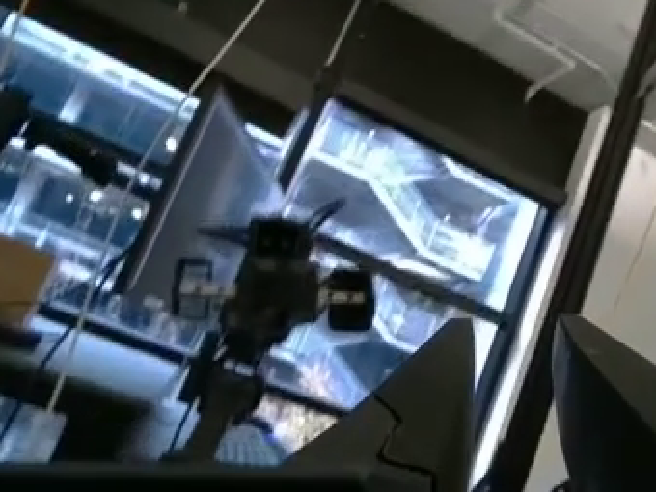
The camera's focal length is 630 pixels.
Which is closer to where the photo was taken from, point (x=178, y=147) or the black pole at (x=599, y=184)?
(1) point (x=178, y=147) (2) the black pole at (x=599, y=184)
(2) the black pole at (x=599, y=184)
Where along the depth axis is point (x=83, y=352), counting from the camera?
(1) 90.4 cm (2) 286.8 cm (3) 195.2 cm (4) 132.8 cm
(4) 132.8 cm
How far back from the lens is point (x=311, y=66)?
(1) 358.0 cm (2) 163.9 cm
(1) 358.0 cm
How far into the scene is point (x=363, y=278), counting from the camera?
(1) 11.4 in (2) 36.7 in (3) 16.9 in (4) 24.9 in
(4) 24.9 in
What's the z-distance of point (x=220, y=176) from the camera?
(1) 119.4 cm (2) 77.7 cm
(1) 119.4 cm
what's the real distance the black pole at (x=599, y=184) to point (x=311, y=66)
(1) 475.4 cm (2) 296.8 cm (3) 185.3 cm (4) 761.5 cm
(2) 296.8 cm
